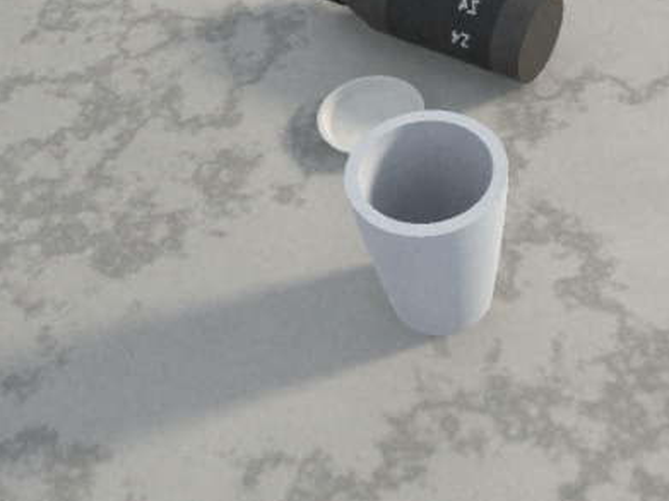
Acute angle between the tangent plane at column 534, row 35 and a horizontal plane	89 deg
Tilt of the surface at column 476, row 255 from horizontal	86 deg
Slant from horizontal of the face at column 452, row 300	84 deg
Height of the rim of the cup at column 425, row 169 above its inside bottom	2.9 in
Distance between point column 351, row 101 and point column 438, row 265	5.9 in
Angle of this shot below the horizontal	54 deg
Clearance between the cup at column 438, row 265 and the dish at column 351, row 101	2.0 in
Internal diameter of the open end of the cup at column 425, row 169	1.7 in
